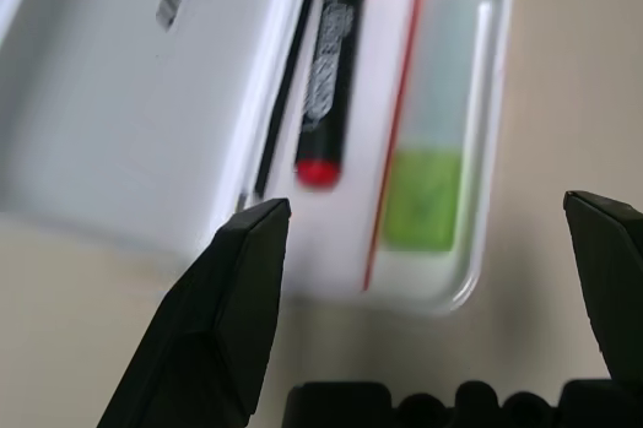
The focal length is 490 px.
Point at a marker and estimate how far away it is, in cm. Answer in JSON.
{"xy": [324, 124], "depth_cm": 18.0}
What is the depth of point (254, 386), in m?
0.09
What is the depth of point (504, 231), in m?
0.17
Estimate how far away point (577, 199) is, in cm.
11.4
